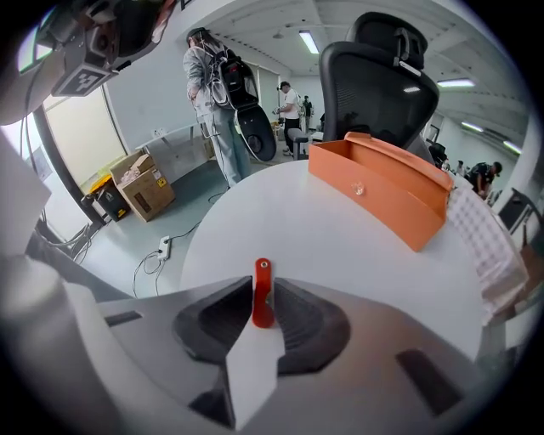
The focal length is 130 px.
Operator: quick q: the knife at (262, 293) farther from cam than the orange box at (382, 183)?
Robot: No.
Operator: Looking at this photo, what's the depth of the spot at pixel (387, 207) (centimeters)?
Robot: Estimated at 13.5 centimeters.
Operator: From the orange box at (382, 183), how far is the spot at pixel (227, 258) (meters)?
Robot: The distance is about 0.213 meters.
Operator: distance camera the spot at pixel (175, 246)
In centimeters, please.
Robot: It's 96.1 centimeters away.
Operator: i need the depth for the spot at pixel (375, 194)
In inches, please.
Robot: 5.8 inches.
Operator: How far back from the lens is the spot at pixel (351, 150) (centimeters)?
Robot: That's 26.0 centimeters.
